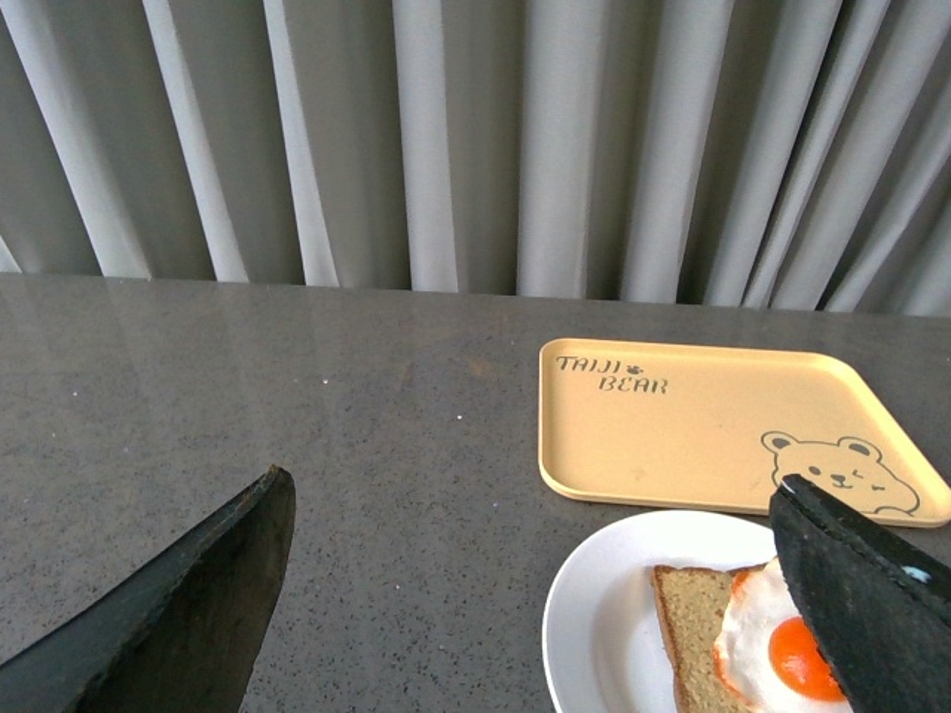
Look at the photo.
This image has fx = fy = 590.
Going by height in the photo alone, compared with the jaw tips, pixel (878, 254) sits higher.
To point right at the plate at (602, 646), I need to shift 6.3 cm right and 23.5 cm down.
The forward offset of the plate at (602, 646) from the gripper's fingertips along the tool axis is 13.0 cm.
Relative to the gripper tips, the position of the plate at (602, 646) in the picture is lower.
